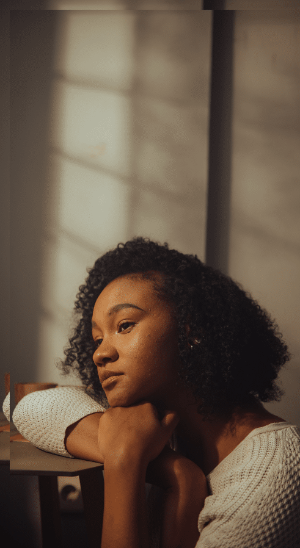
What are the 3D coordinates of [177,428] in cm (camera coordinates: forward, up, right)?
(80, -30, 5)

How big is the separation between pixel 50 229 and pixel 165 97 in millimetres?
436

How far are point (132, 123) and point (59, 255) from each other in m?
0.38

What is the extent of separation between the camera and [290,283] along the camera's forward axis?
40.4 inches

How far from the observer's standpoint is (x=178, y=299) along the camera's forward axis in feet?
2.44

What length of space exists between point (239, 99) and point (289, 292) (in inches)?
19.5

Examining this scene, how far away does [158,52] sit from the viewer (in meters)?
1.01

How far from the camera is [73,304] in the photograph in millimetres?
1042

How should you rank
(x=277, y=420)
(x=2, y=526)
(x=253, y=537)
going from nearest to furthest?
(x=253, y=537) → (x=277, y=420) → (x=2, y=526)

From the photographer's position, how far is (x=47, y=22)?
3.29 ft

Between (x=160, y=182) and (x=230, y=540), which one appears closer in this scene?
(x=230, y=540)

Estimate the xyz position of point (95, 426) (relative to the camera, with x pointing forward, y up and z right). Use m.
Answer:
(0.76, -0.28, -0.10)

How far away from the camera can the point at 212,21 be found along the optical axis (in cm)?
101

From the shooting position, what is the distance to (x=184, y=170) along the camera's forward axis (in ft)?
3.37

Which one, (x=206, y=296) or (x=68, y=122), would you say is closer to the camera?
(x=206, y=296)

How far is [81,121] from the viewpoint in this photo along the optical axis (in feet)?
3.37

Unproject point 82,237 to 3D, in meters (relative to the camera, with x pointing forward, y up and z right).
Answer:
(1.05, 0.09, -0.17)

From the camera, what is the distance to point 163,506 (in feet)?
2.17

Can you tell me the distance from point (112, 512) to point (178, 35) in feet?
3.29

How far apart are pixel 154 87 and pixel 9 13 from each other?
379 millimetres

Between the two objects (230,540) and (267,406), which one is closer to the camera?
(230,540)

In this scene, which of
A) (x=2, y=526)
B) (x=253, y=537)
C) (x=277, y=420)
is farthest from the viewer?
(x=2, y=526)

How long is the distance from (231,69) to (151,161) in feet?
0.99
